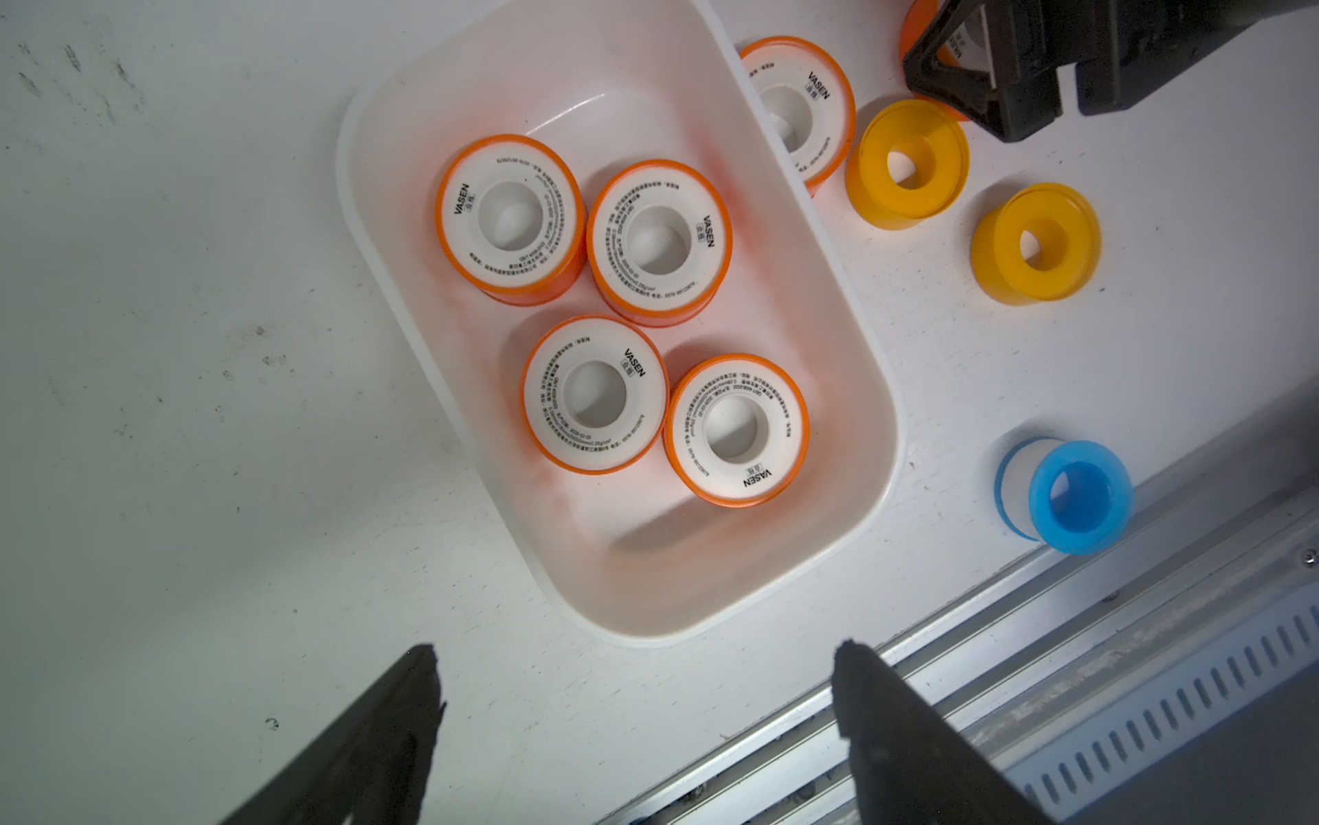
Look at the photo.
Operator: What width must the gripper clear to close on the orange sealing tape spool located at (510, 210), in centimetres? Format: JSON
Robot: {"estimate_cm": 7.0}
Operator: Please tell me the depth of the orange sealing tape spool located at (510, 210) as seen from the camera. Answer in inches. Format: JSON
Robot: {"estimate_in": 9.1}
